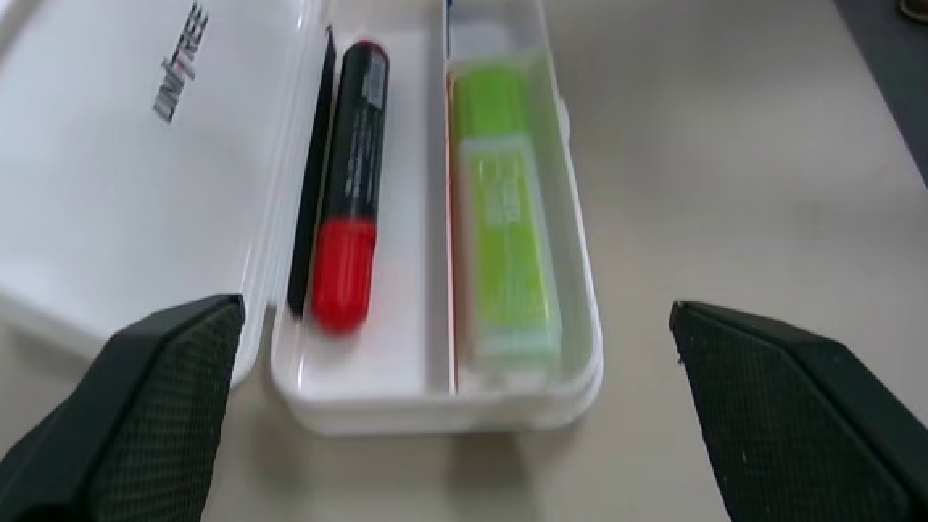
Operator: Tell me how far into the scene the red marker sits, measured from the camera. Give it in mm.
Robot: 181
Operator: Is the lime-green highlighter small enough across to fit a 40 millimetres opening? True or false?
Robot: True
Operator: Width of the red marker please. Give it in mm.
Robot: 16
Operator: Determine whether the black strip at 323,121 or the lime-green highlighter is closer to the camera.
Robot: lime-green highlighter
